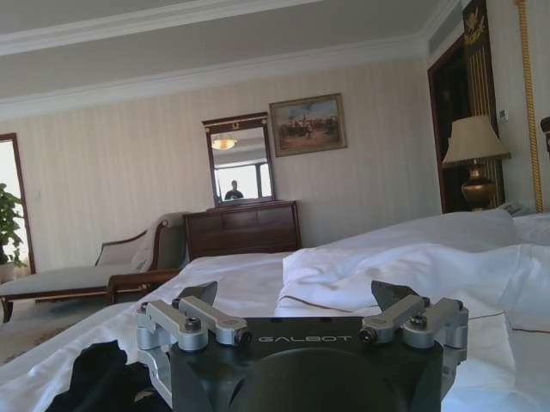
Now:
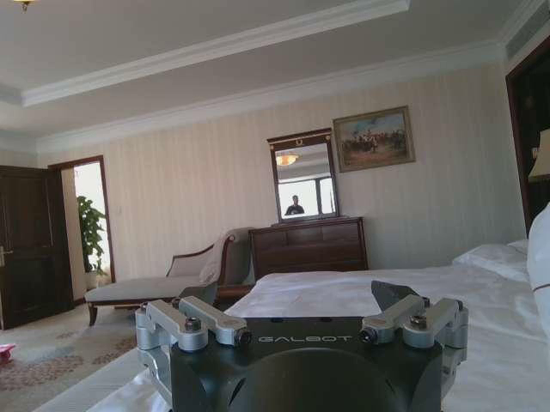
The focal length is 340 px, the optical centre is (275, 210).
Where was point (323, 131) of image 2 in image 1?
[259, 115]
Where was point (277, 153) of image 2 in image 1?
[213, 136]
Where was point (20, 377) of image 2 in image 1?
out of view
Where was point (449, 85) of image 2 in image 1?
[378, 75]
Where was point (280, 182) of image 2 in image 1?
[217, 167]
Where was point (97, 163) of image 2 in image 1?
[9, 142]
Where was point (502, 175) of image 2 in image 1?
[423, 162]
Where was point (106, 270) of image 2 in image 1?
[25, 261]
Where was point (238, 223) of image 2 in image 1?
[173, 208]
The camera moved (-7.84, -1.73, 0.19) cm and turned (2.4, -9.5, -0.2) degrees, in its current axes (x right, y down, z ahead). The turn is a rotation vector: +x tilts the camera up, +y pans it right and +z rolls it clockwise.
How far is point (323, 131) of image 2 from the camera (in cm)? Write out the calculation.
Same point in image 1: (259, 115)
Lens distortion: small
With the camera's turn undone = (259, 115) rotated by (-2.4, 9.5, 0.2) degrees = (316, 130)
Disparity in x = 316 - 323 = -7 px, too small to triangulate
Depth by eye ~ 372.6 cm
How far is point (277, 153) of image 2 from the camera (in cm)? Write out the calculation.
Same point in image 1: (213, 136)
Lens distortion: small
With the camera's turn undone = (213, 136) rotated by (-2.4, 9.5, 0.2) degrees = (271, 152)
Disparity in x = 271 - 277 = -6 px, too small to triangulate
Depth by eye ~ 387.7 cm
